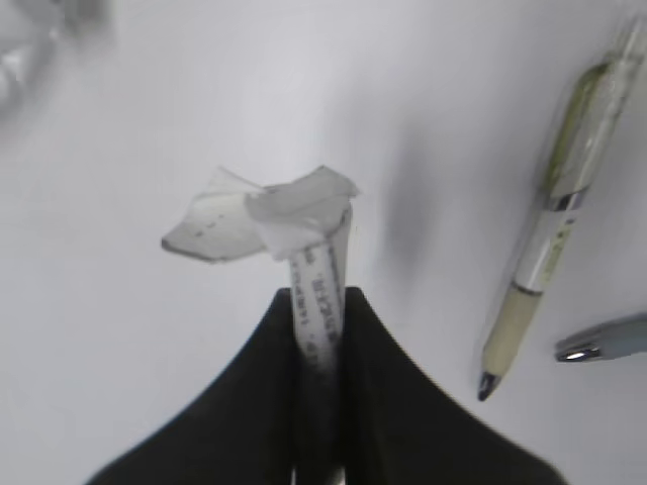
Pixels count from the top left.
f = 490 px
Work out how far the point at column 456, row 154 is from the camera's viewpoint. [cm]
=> 17.4 cm.
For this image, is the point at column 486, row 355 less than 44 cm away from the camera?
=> Yes.
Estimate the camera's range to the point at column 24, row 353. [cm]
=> 24.0 cm from the camera.
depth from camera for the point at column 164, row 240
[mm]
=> 202 mm from the camera.
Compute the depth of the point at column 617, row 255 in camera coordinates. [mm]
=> Its depth is about 180 mm.
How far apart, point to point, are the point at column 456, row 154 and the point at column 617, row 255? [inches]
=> Approximately 2.7 in.
